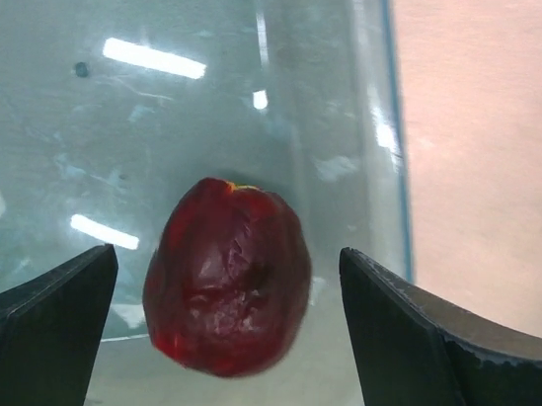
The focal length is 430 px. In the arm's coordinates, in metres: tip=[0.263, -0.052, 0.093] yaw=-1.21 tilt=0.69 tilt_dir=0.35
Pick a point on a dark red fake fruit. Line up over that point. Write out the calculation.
Dark red fake fruit: at (228, 278)
Spot straight below the gripper: (227, 240)
Gap right in the picture ≈ 0.001 m
Gap up in the picture ≈ -0.015 m
Picture right, in the arm's axes = (cos(yaw), sin(yaw)) = (cos(-1.21), sin(-1.21)) = (0.353, -0.936)
Picture up, in the arm's axes = (-sin(yaw), cos(yaw)) = (0.936, 0.353)
Move = gap right × picture right + gap up × picture up = 0.001 × (0.353, -0.936) + (-0.015) × (0.936, 0.353) = (-0.014, -0.006) m
Goal = tip + move = (0.263, -0.052) + (-0.014, -0.006) = (0.249, -0.058) m
Length of the move = √((-0.014)² + (-0.006)²) = 0.015 m
Lined up to begin with (within 0.02 m)? 0.015 < 0.02, so yes
